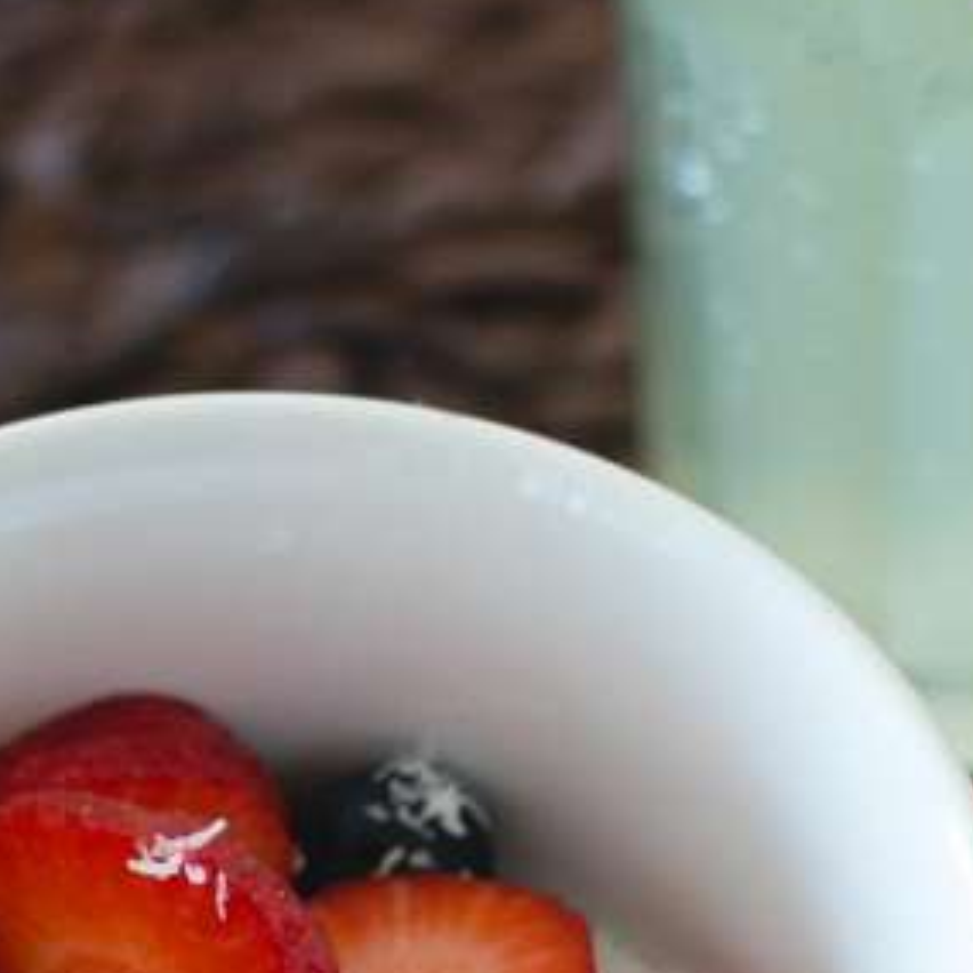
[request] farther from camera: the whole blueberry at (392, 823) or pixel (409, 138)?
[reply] Pixel (409, 138)
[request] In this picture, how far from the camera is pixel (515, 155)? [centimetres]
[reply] 51.4 cm
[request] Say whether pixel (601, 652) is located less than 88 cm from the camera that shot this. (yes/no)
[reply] Yes
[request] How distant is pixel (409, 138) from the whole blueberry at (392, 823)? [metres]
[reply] 0.147 m
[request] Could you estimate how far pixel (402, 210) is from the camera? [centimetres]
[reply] 50.5 cm
